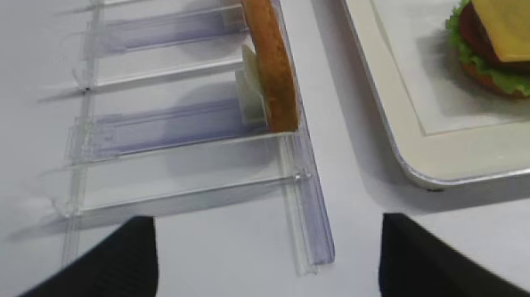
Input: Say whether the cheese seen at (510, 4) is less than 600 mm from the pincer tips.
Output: Yes.
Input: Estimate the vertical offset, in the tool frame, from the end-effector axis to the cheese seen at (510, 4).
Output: Up 48 mm.
